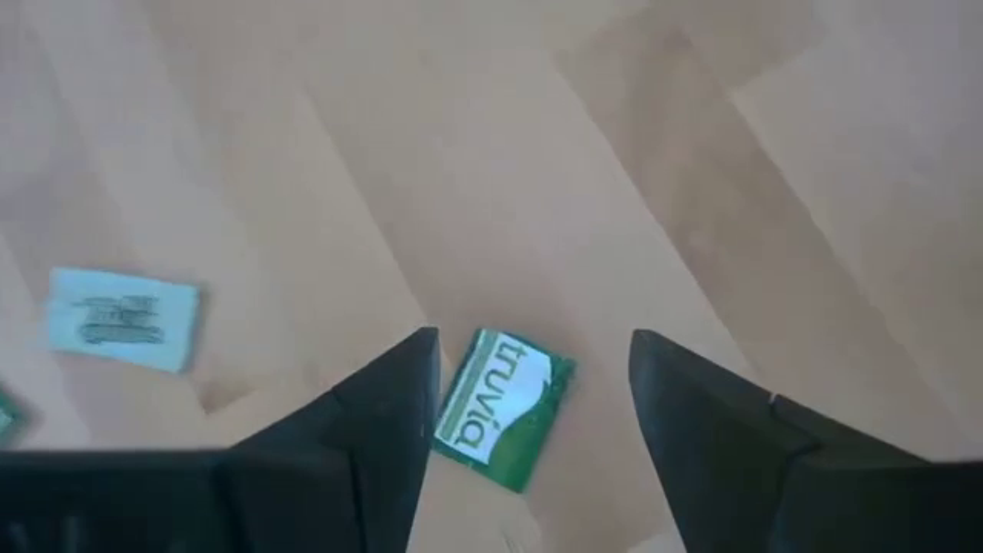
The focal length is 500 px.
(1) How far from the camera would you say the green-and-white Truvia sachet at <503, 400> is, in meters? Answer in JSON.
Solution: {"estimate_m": 0.178}
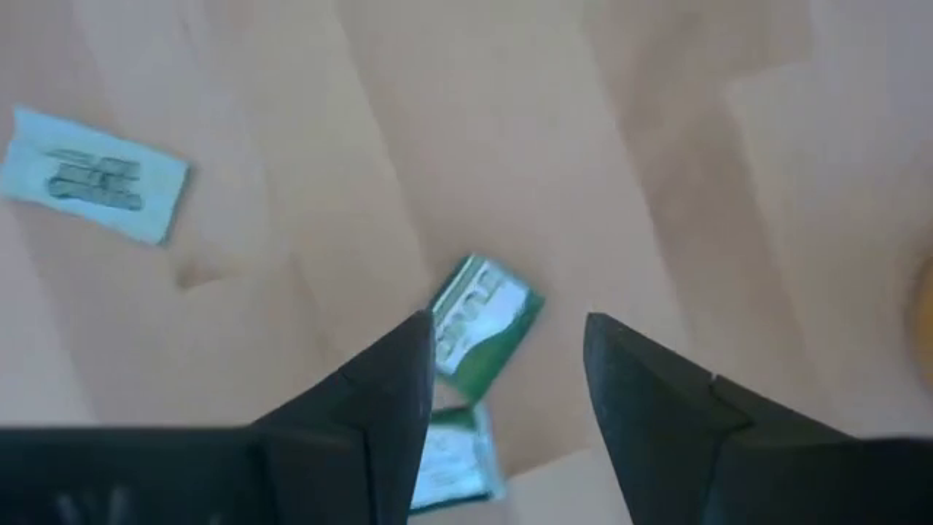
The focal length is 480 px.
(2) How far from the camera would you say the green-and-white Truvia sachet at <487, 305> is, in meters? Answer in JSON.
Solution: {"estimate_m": 0.188}
